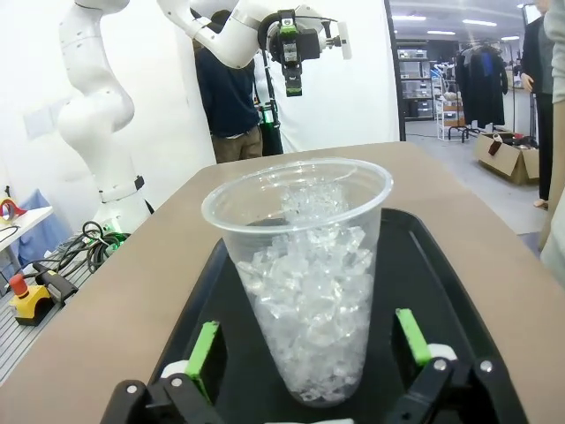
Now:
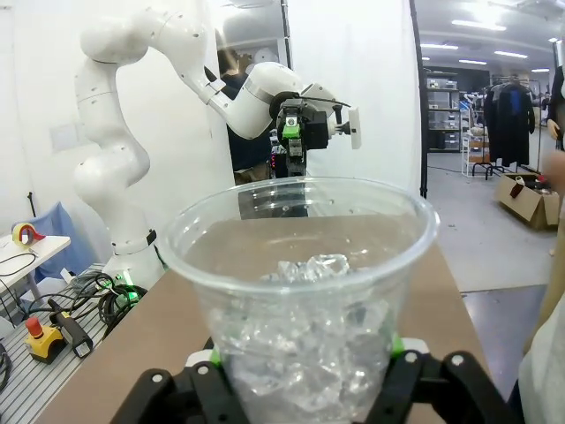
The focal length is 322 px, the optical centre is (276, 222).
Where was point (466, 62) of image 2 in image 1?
[434, 33]
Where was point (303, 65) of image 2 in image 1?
hidden
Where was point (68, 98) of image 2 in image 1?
[41, 83]
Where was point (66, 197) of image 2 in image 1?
[44, 184]
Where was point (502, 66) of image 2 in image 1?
[471, 34]
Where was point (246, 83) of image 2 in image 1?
[233, 13]
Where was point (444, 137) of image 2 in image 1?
[417, 105]
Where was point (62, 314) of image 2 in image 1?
[48, 272]
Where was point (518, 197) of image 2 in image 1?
[497, 154]
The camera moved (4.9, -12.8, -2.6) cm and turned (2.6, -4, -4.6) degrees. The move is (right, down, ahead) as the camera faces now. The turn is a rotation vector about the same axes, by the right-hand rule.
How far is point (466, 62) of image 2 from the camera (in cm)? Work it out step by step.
In image 1: (434, 33)
Lens distortion: too large to triangulate
Depth by eye ≈ 415.9 cm
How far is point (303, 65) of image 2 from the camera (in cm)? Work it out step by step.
In image 1: hidden, so can't triangulate
Depth by eye ≈ 215.7 cm
